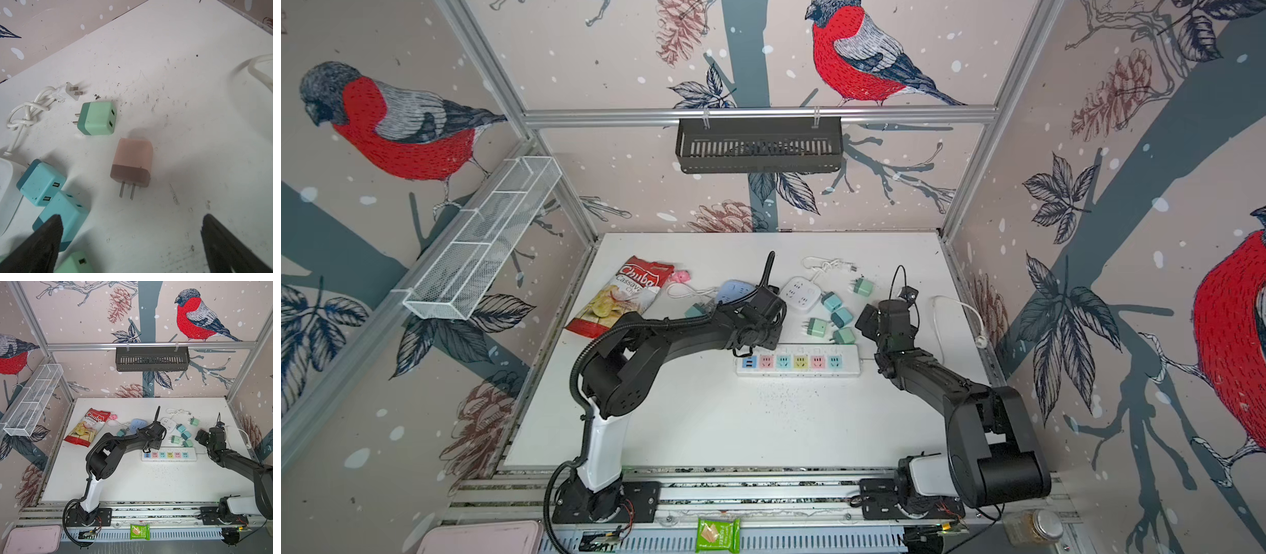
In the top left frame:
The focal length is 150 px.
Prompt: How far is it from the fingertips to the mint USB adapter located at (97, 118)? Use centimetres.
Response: 13.9 centimetres.

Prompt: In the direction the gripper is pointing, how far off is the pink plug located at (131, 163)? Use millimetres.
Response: 74 millimetres.

